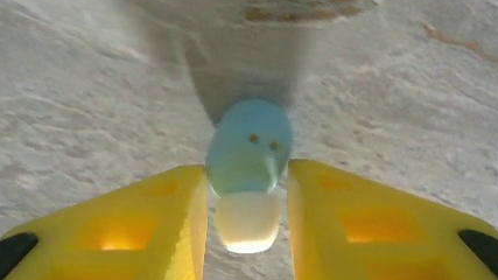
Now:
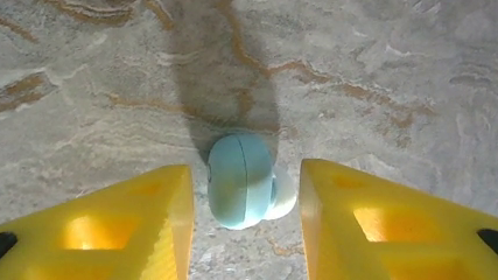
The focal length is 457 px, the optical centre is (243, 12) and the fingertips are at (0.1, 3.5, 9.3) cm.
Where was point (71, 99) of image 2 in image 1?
[387, 22]
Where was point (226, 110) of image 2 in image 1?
out of view
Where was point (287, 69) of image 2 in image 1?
out of view
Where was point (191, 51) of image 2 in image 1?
out of view
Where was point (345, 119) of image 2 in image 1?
out of view
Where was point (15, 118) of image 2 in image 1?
[330, 29]
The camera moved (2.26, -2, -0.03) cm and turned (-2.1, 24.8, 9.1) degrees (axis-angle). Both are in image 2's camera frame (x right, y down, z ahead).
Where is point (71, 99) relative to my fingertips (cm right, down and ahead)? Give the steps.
In image 1: (387, 22)
Lens distortion: small
With the camera's turn undone = (387, 22) rotated by (2.1, -24.8, -9.1) degrees = (184, -2)
Shift in x = 184 - 71 = 113 px
Pixels from centre = 184 - 243 = -59 px
Depth = (focal length * move right - pixels from centre * move ahead) / shift = (457 * 2.26 - (-59) * (-0.03)) / 113 = (1032.82 - 1.77) / 113 = 1031.05 / 113 = 9.1 cm
Right of the camera = (x - centre x) * depth / focal length = (71 - 243) * 9.1 / 457 = -3.4 cm
Down from the camera = (y - centre y) * depth / focal length = (99 - 12) * 9.1 / 457 = 1.7 cm
Offset = (right, down, depth) - fingertips = (-3.4, 1.7, 9.1) - (0.1, 3.5, 9.3) = (-3.5, -1.8, -0.2) cm
Between the fingers? maybe
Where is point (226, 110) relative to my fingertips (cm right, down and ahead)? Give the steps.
In image 1: out of view, so can't triangulate
Depth: about 10.5 cm
Right of the camera = (x - centre x) * depth / focal length = (226 - 243) * 10.5 / 457 = -0.4 cm
Down from the camera = (y - centre y) * depth / focal length = (110 - 12) * 10.5 / 457 = 2.3 cm
Offset = (right, down, depth) - fingertips = (-0.4, 2.3, 10.5) - (0.1, 3.5, 9.3) = (-0.5, -1.2, 1.2) cm
Between the fingers? no
